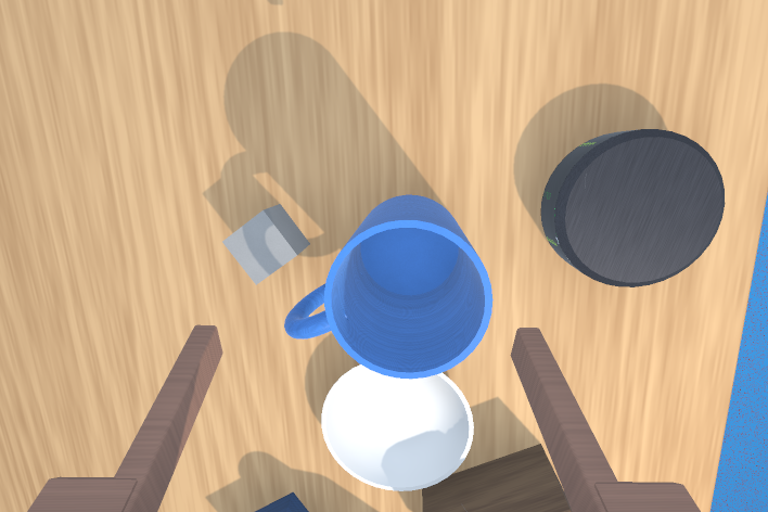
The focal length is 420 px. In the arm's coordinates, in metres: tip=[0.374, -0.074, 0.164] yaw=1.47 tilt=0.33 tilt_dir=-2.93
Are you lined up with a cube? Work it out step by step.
Cube: at (266, 243)
Going straight down, the gripper lands at: (392, 236)
Gap right in the image ~ -0.073 m
Gap up in the image ~ -0.001 m
Image right, in the arm's axes = (cos(yaw), sin(yaw)) = (cos(1.47), sin(1.47)) = (0.101, 0.995)
Image up, in the arm's axes = (-sin(yaw), cos(yaw)) = (-0.995, 0.101)
Move = gap right * image right + gap up * image up = -0.073 * (0.101, 0.995) + (-0.001) * (-0.995, 0.101) = (-0.006, -0.073) m
Target = tip + move = (0.374, -0.074) + (-0.006, -0.073) = (0.368, -0.147) m
Length of the move = sqrt((-0.006)**2 + (-0.073)**2) = 0.073 m
Lined up (within 0.02 m)? 0.073 >= 0.02, so no
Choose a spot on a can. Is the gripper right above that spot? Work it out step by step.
Can: at (634, 206)
Going straight down, the gripper lands at: (392, 236)
Gap right in the image ~ 0.128 m
Gap up in the image ~ 0.025 m
Image right, in the arm's axes = (cos(yaw), sin(yaw)) = (cos(1.47), sin(1.47)) = (0.101, 0.995)
Image up, in the arm's axes = (-sin(yaw), cos(yaw)) = (-0.995, 0.101)
Move = gap right * image right + gap up * image up = 0.128 * (0.101, 0.995) + 0.025 * (-0.995, 0.101) = (-0.012, 0.130) m
Target = tip + move = (0.374, -0.074) + (-0.012, 0.130) = (0.362, 0.056) m
Length of the move = sqrt((-0.012)**2 + 0.130**2) = 0.131 m
Lined up (within 0.02 m)? 0.131 >= 0.02, so no
